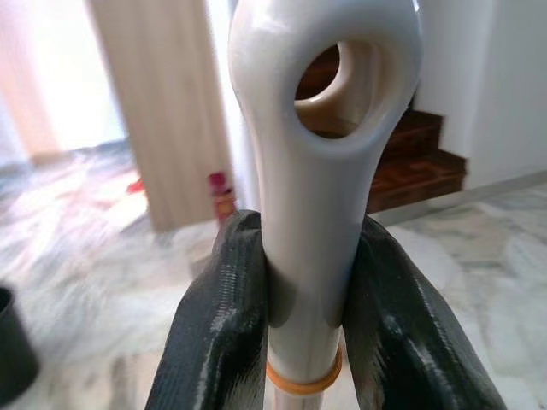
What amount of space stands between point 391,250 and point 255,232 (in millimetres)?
29

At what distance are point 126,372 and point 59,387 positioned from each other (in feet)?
0.585

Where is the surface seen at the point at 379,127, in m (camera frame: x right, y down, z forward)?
(0.018, -0.014, 0.060)

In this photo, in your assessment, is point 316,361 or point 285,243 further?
point 316,361

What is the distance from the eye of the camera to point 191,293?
7.3cm

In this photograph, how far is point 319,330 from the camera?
3.25 inches

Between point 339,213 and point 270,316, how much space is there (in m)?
0.034

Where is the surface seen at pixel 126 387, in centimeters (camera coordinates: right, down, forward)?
(-41.6, 50.3, 95.3)

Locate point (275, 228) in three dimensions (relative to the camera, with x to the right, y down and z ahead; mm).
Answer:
(0, 4, 67)

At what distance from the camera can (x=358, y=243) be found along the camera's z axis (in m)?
0.077

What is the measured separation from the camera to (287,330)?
0.083 m

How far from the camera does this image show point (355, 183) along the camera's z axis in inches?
2.43

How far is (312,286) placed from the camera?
0.238 ft

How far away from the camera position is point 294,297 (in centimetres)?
7.5

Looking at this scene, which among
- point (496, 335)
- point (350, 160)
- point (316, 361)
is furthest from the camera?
point (496, 335)

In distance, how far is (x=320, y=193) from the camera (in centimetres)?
6.1

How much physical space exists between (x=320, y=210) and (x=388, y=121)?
20mm

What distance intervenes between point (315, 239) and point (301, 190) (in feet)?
0.035

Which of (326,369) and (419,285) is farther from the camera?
(326,369)

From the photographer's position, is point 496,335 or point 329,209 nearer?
point 329,209

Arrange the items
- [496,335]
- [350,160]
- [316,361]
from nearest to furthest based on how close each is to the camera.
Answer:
[350,160], [316,361], [496,335]

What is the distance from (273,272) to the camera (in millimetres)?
73

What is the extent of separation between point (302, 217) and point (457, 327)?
34 millimetres
